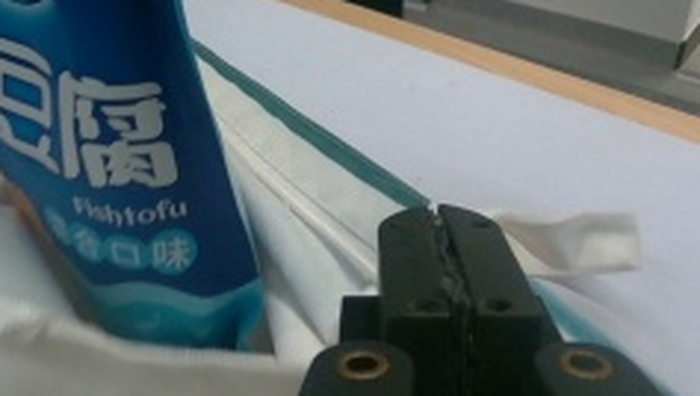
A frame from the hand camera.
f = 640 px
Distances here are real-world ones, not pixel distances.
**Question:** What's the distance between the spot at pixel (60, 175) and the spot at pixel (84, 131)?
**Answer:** Best guess: 23 mm.

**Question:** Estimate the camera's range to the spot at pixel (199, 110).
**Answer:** Looks like 188 mm.

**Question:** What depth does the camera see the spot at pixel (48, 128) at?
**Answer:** It's 191 mm away.

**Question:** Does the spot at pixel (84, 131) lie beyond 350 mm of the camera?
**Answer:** Nope

